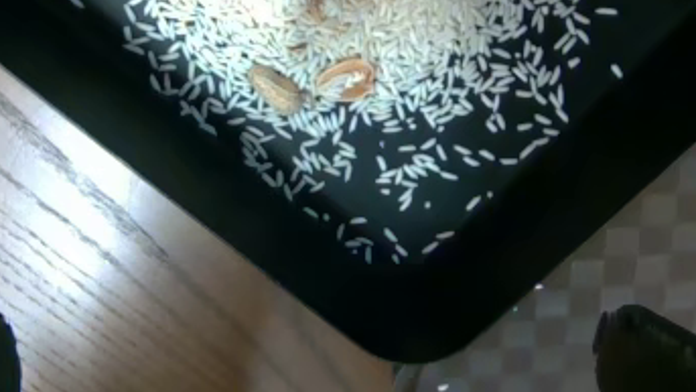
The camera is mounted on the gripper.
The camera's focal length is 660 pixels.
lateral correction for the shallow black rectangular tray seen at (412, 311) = Right.
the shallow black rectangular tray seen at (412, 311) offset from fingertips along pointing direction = 11 cm.
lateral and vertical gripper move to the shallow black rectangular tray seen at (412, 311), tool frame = Right 4 cm, down 9 cm.
